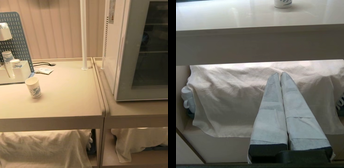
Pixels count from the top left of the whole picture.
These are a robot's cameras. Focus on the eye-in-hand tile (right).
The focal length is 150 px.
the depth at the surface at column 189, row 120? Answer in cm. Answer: Roughly 77.5 cm.
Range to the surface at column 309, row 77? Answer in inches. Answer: It's roughly 25.6 in from the lens.
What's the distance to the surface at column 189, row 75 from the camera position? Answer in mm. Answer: Looks like 783 mm.
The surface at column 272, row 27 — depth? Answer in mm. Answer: It's 361 mm away.
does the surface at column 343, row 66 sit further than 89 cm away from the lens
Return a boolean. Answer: false
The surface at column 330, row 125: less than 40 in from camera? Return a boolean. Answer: true
